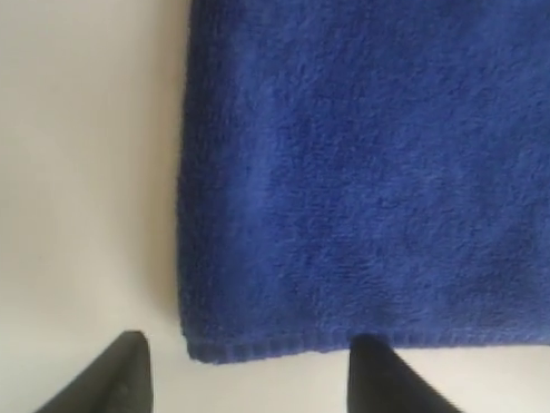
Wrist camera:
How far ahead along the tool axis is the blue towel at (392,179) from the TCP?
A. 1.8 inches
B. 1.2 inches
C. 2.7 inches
A
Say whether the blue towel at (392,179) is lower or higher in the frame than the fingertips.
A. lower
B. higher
B
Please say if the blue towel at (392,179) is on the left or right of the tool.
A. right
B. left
A
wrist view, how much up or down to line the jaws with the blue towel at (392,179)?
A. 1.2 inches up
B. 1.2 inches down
A
